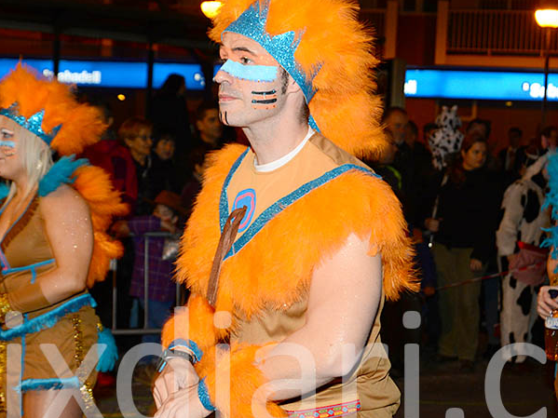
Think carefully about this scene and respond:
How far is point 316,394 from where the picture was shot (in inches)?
110

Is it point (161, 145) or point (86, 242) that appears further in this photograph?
point (161, 145)

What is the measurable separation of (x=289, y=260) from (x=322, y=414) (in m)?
0.46

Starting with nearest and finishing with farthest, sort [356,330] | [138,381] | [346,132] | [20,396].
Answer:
[356,330] < [346,132] < [20,396] < [138,381]

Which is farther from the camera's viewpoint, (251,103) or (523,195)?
(523,195)

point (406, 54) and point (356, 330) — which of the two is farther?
point (406, 54)

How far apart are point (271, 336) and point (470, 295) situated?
21.6ft

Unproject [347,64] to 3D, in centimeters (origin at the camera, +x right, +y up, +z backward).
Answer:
(19, 40, -284)

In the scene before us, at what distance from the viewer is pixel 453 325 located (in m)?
9.17

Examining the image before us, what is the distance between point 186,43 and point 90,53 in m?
12.1

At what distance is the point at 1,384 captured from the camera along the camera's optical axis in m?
4.29

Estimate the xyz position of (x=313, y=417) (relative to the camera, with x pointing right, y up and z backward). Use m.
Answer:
(0.09, -0.57, -2.79)

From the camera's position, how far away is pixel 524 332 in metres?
9.16

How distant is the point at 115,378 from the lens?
26.7ft

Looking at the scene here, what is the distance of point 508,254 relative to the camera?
8990 millimetres

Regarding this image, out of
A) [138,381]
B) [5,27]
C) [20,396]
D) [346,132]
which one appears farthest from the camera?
[5,27]

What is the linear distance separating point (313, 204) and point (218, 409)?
0.59 metres

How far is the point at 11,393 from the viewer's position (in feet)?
14.1

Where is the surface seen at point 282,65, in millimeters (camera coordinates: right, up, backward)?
(10, 399, -2845)

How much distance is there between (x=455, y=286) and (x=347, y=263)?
6.71 m

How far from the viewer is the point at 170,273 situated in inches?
331

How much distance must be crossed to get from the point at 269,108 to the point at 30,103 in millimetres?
2038

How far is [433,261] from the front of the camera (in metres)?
9.38
